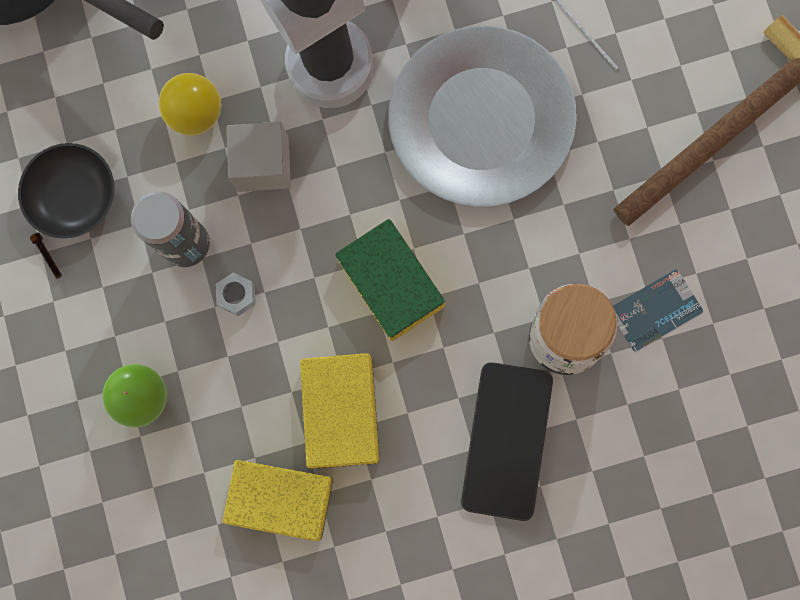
distance from the can at column 170, row 229 to the point at column 587, row 411 is roughly 1.5 ft
The straight-line distance between the bowl at column 66, row 190 and the ball at column 189, row 104 is 0.6 ft.
Seen from the camera, the bowl at column 66, row 190 lies at a depth of 4.4 ft.
The z-distance from the camera to the point at column 48, row 50 is 4.5 ft.
The actual distance between the sponge at column 339, row 411 and the point at column 365, row 56 is close to 1.3 ft.
